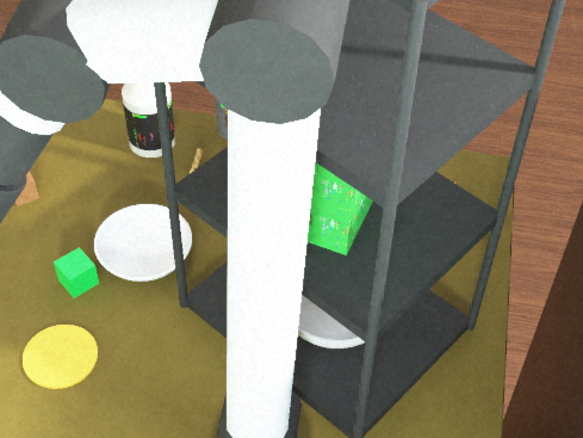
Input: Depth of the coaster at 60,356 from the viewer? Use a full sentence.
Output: The coaster at 60,356 lies at roughly 1.25 m from the camera.
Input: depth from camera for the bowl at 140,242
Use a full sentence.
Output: The depth of the bowl at 140,242 is 1.37 m.
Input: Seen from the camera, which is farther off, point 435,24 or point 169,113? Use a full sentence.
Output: Of point 435,24 and point 169,113, the one with the larger depth is point 169,113.
